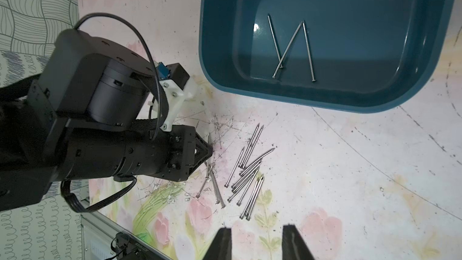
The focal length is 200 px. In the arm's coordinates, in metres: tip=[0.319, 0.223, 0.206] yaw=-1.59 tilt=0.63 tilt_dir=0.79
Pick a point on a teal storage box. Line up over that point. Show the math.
Teal storage box: at (212, 37)
Where the gripper would land: (326, 157)
Gap right in the picture ≈ -0.138 m
Gap up in the picture ≈ 0.147 m
Picture right, in the arm's axes = (cos(yaw), sin(yaw)) = (cos(-1.59), sin(-1.59)) = (-0.019, -1.000)
Picture up, in the arm's axes = (-sin(yaw), cos(yaw)) = (1.000, -0.019)
Move = gap right × picture right + gap up × picture up = -0.138 × (-0.019, -1.000) + 0.147 × (1.000, -0.019) = (0.150, 0.135) m
Goal = tip + move = (0.319, 0.223) + (0.150, 0.135) = (0.469, 0.358) m
Distance to move = √(0.150² + 0.135²) = 0.202 m
Already lined up (within 0.02 m)? 0.202 ≥ 0.02, so no
